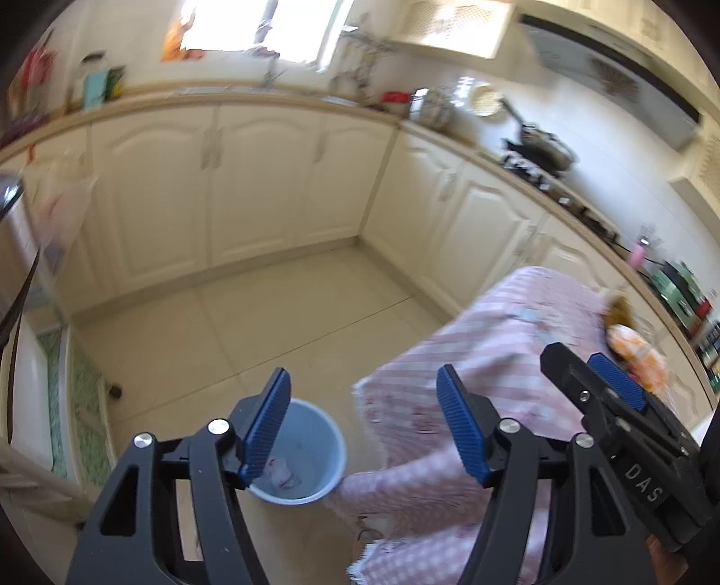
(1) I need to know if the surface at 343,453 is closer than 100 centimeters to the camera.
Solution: yes
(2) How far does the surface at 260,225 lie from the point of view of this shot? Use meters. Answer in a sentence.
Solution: The camera is separated from the surface at 260,225 by 1.097 meters.
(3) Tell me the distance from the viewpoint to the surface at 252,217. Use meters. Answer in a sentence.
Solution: The distance from the camera to the surface at 252,217 is 1.041 meters.
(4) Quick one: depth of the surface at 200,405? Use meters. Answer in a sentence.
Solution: In this image, the depth of the surface at 200,405 is roughly 0.730 meters.
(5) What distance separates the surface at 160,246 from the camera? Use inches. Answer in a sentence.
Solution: The surface at 160,246 sits 32.2 inches from the camera.
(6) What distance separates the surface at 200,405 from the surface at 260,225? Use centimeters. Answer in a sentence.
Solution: The Euclidean distance from the surface at 200,405 to the surface at 260,225 measures 75.5 centimeters.
